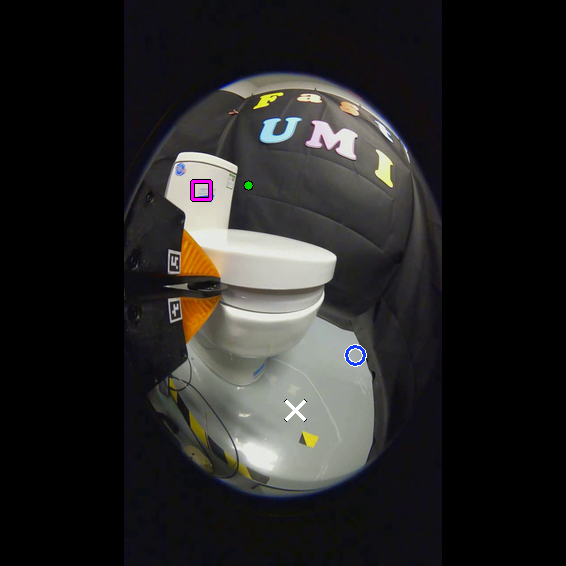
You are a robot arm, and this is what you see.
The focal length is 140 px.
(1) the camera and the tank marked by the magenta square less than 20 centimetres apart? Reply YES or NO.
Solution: NO
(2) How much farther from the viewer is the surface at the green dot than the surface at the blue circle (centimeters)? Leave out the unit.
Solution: 27.3
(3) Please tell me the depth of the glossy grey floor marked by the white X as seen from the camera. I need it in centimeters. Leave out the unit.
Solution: 23.4
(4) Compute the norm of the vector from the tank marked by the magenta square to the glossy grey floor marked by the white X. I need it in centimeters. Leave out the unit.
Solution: 63.9
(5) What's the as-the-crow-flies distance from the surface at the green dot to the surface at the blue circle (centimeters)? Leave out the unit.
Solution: 114.8
